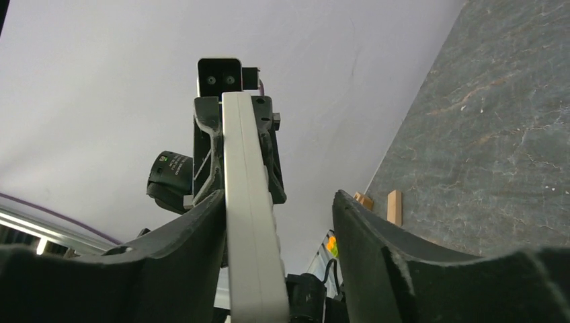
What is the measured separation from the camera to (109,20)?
0.665 meters

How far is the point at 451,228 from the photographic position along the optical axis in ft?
1.354

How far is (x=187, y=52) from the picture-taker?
2.272 ft

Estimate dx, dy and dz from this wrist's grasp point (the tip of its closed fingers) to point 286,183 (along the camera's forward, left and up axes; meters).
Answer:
(0.631, -0.010, -0.039)

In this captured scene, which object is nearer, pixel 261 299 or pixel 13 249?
pixel 13 249

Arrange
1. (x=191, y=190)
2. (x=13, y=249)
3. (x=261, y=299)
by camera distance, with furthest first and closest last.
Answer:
(x=191, y=190) → (x=261, y=299) → (x=13, y=249)

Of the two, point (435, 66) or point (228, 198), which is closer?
point (228, 198)

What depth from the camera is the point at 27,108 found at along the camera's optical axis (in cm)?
69.4

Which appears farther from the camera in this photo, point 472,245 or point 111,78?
point 111,78

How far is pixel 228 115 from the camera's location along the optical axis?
173 mm

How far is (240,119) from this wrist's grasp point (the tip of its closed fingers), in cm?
5.2

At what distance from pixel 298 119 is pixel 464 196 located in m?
0.428

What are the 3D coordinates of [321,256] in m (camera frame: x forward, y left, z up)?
(0.787, -0.103, -0.255)

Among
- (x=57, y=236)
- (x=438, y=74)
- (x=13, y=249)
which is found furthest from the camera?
(x=57, y=236)

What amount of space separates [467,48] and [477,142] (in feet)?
0.790

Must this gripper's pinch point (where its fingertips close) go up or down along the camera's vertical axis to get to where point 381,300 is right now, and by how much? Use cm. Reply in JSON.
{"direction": "down", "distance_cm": 2.0}

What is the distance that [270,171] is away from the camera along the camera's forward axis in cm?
17.8

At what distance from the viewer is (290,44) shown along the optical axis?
0.706 meters

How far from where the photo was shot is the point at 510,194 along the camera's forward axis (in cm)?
34.9

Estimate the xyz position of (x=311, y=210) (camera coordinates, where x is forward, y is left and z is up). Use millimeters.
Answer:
(801, -77, -133)

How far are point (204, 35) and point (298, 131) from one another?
0.323m

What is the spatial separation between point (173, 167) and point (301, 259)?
613 millimetres

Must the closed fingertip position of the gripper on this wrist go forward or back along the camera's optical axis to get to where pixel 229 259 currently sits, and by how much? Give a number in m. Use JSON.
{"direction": "back", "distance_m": 0.048}

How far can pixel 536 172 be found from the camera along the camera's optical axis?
0.330m

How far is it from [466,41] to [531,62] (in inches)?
7.76

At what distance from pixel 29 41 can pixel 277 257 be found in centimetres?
86.6

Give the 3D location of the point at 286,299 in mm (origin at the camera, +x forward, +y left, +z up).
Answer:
(92, -1, -43)
